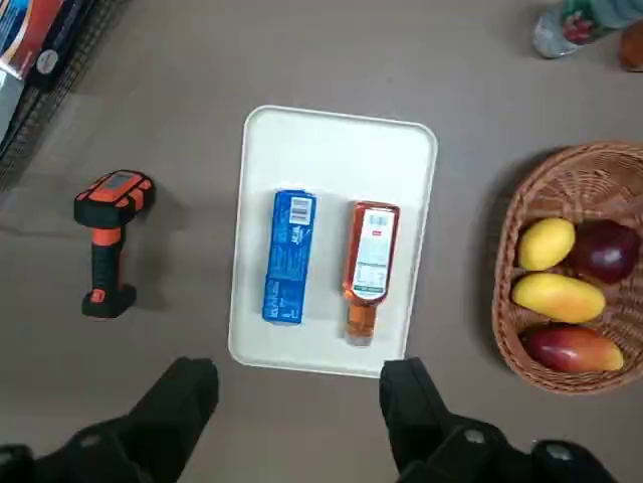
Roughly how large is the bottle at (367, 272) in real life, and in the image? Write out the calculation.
Actual size ≈ 20.1 cm
Opposite edges: (358, 344), (377, 202)
Size in pixels = √((377 - 358)² + (344 - 202)²) = 143 px
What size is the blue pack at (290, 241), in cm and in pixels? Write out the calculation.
Actual size ≈ 17.6 cm
Opposite edges: (282, 321), (296, 190)
Size in pixels = √((296 - 282)² + (321 - 190)²) = 132 px
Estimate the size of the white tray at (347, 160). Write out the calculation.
Actual size ≈ 38.0 cm
Opposite edges: (312, 370), (343, 115)
Size in pixels = √((343 - 312)² + (370 - 115)²) = 257 px
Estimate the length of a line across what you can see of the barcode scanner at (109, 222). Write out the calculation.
Actual size ≈ 19.8 cm
Opposite edges: (92, 316), (120, 170)
Size in pixels = √((120 - 92)² + (316 - 170)²) = 149 px
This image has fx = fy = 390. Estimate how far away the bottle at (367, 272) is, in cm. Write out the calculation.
Depth = focal length · actual size / size in pixels = 390 · 20.1 / 143 = 54.8 cm
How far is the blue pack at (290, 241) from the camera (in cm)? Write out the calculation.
Depth = focal length · actual size / size in pixels = 390 · 17.6 / 132 = 52.0 cm
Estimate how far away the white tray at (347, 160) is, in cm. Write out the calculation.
Depth = focal length · actual size / size in pixels = 390 · 38.0 / 257 = 57.7 cm
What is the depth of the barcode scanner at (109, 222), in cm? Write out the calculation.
Depth = focal length · actual size / size in pixels = 390 · 19.8 / 149 = 51.8 cm
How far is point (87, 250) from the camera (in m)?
0.565
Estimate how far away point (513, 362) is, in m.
0.533
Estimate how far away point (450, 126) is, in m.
0.536
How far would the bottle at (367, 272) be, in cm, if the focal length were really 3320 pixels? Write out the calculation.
Depth = focal length · actual size / size in pixels = 3320 · 20.1 / 143 = 466.7 cm
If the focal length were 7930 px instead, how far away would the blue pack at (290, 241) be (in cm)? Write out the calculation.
Depth = focal length · actual size / size in pixels = 7930 · 17.6 / 132 = 1057.3 cm
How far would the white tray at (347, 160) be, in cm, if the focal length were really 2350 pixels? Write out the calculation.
Depth = focal length · actual size / size in pixels = 2350 · 38.0 / 257 = 347.5 cm
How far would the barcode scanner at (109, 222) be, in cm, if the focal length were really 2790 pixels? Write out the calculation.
Depth = focal length · actual size / size in pixels = 2790 · 19.8 / 149 = 370.8 cm
